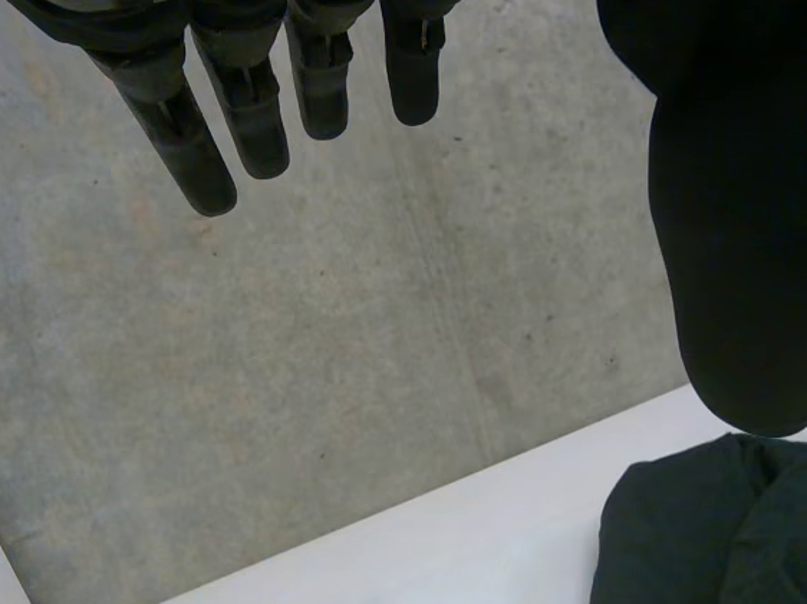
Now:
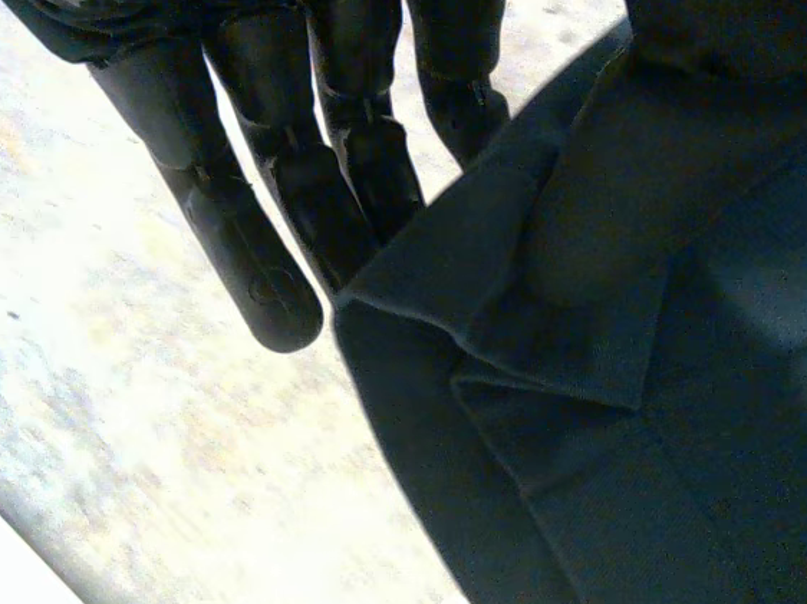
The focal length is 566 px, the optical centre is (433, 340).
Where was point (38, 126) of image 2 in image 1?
[77, 87]
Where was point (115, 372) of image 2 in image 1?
[65, 299]
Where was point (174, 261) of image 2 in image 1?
[149, 233]
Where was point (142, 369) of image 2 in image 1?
[89, 305]
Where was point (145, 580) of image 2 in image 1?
[23, 472]
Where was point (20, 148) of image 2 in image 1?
[55, 97]
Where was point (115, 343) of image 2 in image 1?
[74, 277]
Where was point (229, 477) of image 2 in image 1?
[128, 411]
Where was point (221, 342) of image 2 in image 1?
[163, 307]
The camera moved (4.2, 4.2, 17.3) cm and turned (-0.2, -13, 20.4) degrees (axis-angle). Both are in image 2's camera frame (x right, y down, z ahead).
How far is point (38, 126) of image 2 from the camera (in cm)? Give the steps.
Match in image 1: (77, 87)
Lens distortion: small
Corrected for the turn = (77, 87) rotated by (0.2, 13, -20.4) degrees = (178, 217)
Parallax in x = 178 - 38 = 140 px
Pixels from centre = 178 - 433 = -255 px
Depth = (focal length · move right - pixels from centre · move ahead) / parallax = (566 · 4.2 - (-255) · 17.3) / 140 = (2377.2 - (-4411.5)) / 140 = 6788.7 / 140 = 48.5 cm
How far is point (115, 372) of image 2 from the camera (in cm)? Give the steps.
Match in image 1: (65, 299)
Lens distortion: small
Corrected for the turn = (65, 299) rotated by (0.2, 13, -20.4) degrees = (232, 397)
Parallax in x = 232 - 115 = 117 px
Pixels from centre = 232 - 433 = -201 px
Depth = (focal length · move right - pixels from centre · move ahead) / parallax = (566 · 4.2 - (-201) · 17.3) / 117 = (2377.2 - (-3477.3)) / 117 = 5854.5 / 117 = 50.0 cm
